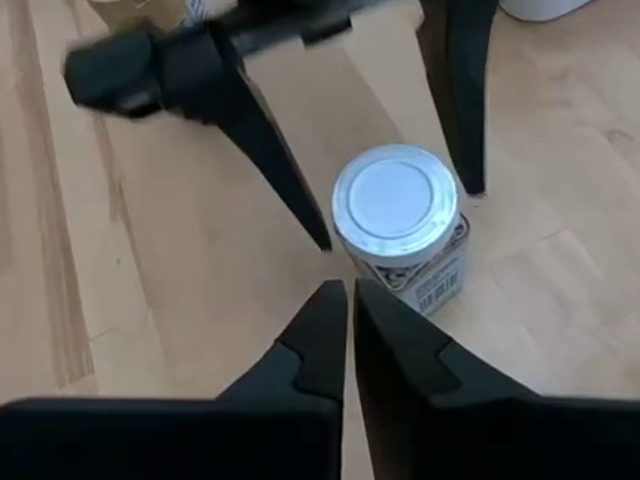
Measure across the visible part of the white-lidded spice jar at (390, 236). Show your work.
True size ~ 4.2 cm
Edges: (353, 257), (459, 200)
Apparent size = sqrt((459 - 353)**2 + (257 - 200)**2) = 120 px
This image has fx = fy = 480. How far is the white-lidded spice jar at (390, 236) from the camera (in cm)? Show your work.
Distance = focal length * true size / apparent size = 480 * 4.2 / 120 = 16.8 cm
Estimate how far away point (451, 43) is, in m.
0.161
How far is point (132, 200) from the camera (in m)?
0.339
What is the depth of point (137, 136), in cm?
36.2
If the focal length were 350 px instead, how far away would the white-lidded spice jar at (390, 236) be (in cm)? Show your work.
Distance = focal length * true size / apparent size = 350 * 4.2 / 120 = 12.2 cm
